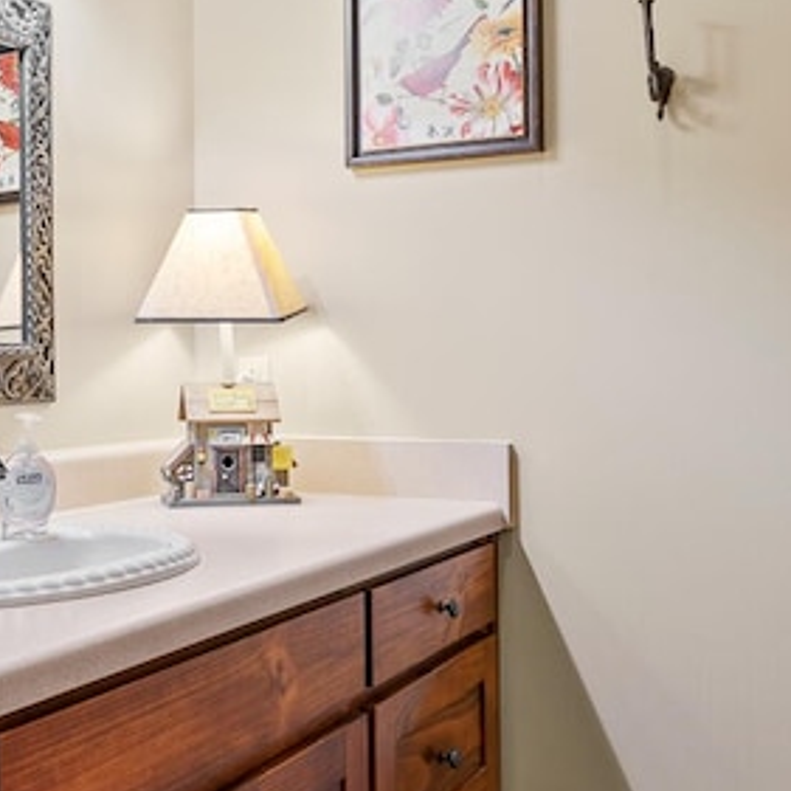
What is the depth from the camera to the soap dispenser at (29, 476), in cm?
151.8
